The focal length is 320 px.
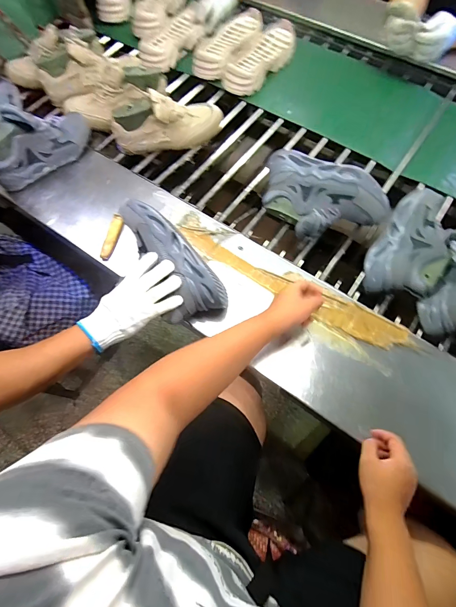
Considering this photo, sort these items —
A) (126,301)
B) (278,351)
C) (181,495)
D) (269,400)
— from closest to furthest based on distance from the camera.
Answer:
(181,495) → (126,301) → (278,351) → (269,400)

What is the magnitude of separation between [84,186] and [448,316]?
0.916 meters

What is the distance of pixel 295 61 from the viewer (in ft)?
3.421

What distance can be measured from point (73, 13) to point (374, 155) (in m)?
1.141

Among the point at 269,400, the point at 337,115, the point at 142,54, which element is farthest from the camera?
the point at 269,400

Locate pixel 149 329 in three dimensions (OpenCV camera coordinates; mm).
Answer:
(-354, 116, 1431)

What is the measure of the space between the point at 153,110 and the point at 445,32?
88.6 centimetres

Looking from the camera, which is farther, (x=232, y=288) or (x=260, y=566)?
(x=232, y=288)

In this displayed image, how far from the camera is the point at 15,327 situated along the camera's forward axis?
0.783m

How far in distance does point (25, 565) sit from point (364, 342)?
0.604 meters

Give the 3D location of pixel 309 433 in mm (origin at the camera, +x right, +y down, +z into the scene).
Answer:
(321, 510, 1243)

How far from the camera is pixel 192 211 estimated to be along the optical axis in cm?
78.4

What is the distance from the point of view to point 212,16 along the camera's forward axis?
1102 millimetres

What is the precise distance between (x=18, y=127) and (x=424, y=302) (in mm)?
980

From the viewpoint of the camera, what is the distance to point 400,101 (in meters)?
0.978

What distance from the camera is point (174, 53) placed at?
1.044 m

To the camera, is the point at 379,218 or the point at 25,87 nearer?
the point at 379,218

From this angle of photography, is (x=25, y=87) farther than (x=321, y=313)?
Yes

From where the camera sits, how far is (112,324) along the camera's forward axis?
0.565 m

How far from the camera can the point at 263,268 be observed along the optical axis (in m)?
0.709

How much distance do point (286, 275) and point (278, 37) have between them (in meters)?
0.915

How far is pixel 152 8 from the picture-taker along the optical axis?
112.8 cm

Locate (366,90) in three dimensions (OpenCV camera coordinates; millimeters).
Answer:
(441, -678, 1009)
